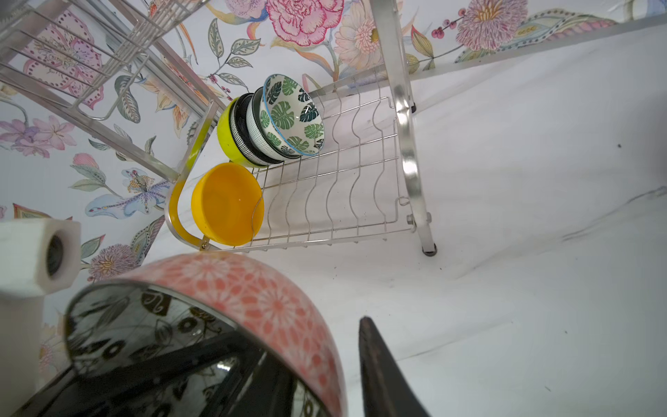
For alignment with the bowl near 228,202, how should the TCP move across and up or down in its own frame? left by 14.0 cm; down by 7.3 cm
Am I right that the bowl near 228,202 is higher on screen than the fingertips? yes
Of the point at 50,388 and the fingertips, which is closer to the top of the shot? the fingertips
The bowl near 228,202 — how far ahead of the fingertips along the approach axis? approx. 24.5 cm
